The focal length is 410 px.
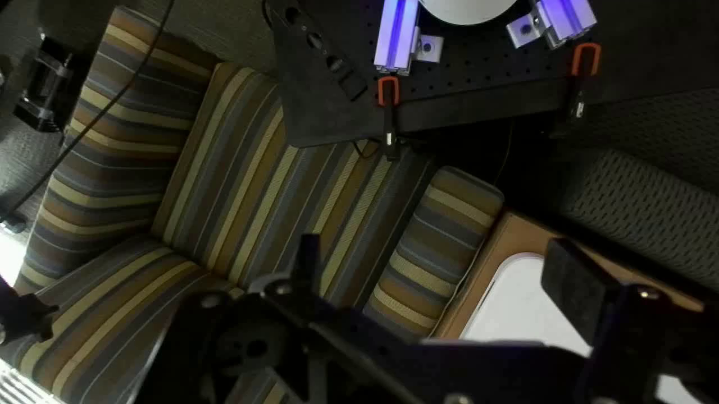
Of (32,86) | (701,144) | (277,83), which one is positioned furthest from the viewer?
(32,86)

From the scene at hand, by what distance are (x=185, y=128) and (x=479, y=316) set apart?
2.696 feet

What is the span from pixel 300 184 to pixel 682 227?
73.6cm

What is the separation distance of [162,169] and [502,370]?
108.3cm

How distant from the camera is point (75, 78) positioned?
1.513m

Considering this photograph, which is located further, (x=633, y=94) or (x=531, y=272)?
(x=531, y=272)

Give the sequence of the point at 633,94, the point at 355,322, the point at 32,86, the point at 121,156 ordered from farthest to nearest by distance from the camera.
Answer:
1. the point at 32,86
2. the point at 121,156
3. the point at 633,94
4. the point at 355,322

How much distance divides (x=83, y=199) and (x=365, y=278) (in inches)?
24.85

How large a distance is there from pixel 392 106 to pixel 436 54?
9.1cm

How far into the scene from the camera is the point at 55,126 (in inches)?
60.05

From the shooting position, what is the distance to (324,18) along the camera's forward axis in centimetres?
61.1

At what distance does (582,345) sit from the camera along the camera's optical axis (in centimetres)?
62.1

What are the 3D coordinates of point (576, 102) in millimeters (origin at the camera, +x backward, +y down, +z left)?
(-522, -128, -274)

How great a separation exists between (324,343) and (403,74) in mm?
538

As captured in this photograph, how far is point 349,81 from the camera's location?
611 mm

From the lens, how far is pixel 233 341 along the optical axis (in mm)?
105

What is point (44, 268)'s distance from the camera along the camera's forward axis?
894 mm

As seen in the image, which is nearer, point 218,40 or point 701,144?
point 701,144

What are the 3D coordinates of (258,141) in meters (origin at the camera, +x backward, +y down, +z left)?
(-1.010, -0.152, 0.249)

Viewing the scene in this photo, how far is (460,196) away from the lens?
70.0 cm

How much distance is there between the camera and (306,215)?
98.7 centimetres

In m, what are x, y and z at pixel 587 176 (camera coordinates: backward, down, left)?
(-0.666, -0.044, -0.367)

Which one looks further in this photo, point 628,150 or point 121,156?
point 121,156
